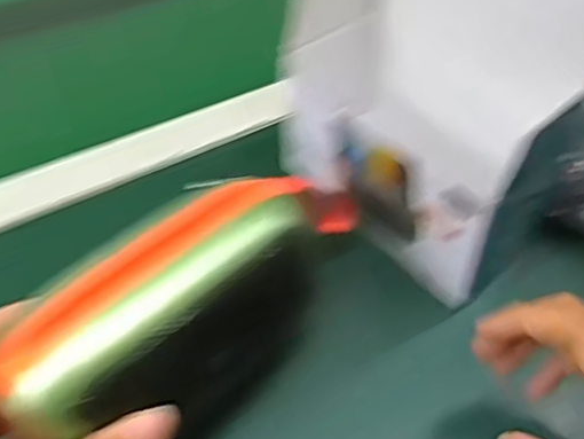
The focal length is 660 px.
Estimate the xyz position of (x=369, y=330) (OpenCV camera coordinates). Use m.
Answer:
(0.054, 0.073, 0.454)

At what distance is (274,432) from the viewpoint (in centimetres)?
46.3

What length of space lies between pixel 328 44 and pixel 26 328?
280 mm

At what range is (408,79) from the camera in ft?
1.51

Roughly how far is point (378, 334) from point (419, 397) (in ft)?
0.16

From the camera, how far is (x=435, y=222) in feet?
1.26

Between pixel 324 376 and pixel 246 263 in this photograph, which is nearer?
pixel 246 263

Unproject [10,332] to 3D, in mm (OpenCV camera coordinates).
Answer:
(-118, 46, 312)

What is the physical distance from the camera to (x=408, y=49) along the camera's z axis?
17.55 inches

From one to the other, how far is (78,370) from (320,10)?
0.947 ft

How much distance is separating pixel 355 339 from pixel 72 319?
0.20 meters

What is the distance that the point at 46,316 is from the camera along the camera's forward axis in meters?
0.32

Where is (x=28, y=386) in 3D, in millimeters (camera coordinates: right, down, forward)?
(-105, 66, 300)

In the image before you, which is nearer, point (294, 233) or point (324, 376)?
point (294, 233)

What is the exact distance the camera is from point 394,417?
45.1 centimetres

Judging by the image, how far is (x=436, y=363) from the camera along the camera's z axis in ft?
1.44

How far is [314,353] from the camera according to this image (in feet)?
1.52

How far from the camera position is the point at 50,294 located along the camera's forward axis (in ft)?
1.06

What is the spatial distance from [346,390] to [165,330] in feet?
0.58

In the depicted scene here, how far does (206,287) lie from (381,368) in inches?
6.82
